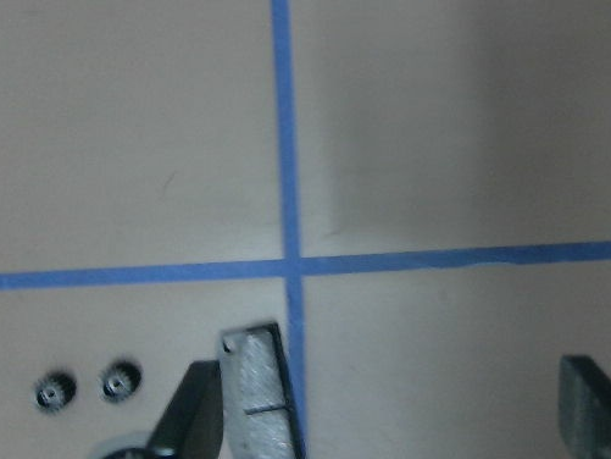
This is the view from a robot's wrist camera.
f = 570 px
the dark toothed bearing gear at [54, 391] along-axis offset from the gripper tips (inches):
6
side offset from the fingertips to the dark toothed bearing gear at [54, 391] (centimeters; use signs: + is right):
-18
